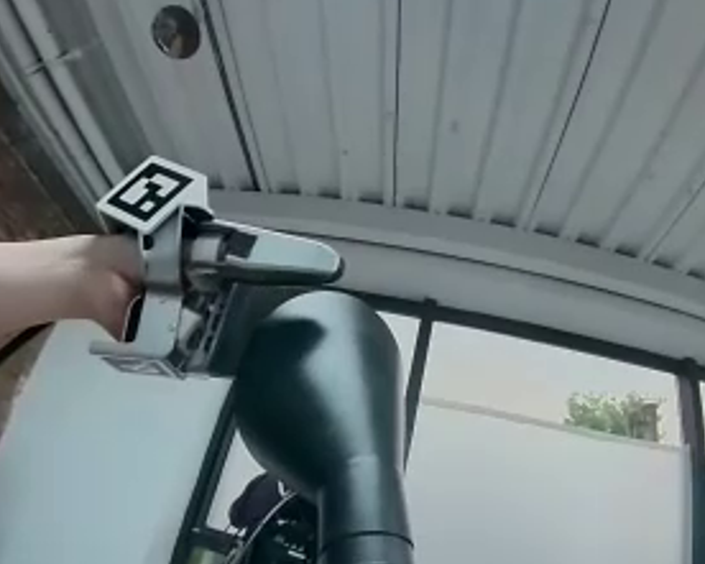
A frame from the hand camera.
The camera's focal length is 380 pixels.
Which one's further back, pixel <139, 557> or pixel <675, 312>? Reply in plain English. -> From the camera's viewpoint, the farther of pixel <139, 557> and pixel <675, 312> is pixel <675, 312>.
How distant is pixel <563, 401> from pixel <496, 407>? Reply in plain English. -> Pixel <496, 407> and pixel <563, 401> are 0.40 m apart.
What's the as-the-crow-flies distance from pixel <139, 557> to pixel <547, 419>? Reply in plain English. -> The real-world distance between pixel <139, 557> and pixel <547, 419> is approximately 2.14 m.
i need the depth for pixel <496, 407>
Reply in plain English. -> Looking through the camera, pixel <496, 407> is about 1.88 m away.
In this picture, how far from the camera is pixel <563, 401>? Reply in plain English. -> Looking through the camera, pixel <563, 401> is about 1.88 m away.
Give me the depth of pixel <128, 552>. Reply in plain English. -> The camera is separated from pixel <128, 552> by 1.28 m.
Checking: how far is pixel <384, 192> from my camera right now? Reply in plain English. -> From the lens, pixel <384, 192> is about 2.17 m away.
